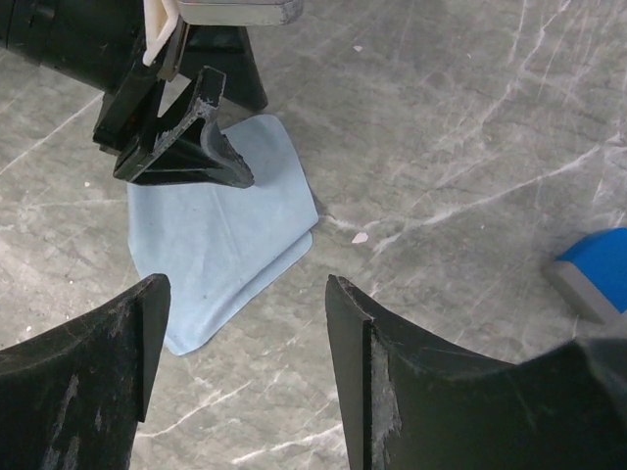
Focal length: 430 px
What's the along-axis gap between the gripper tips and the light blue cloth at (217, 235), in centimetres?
11.1 cm.
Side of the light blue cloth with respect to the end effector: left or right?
Left.
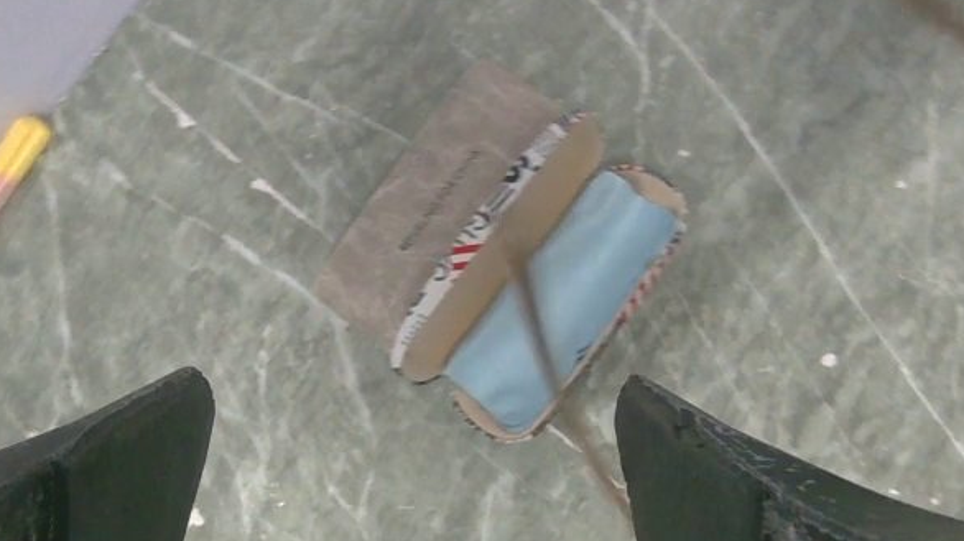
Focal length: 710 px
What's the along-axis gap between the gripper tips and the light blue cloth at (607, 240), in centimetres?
17.9 cm.
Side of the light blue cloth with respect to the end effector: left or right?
Right.
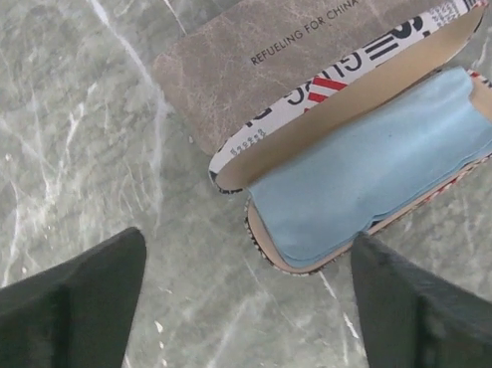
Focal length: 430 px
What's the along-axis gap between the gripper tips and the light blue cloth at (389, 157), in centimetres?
8.7 cm.
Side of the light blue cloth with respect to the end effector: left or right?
Right.
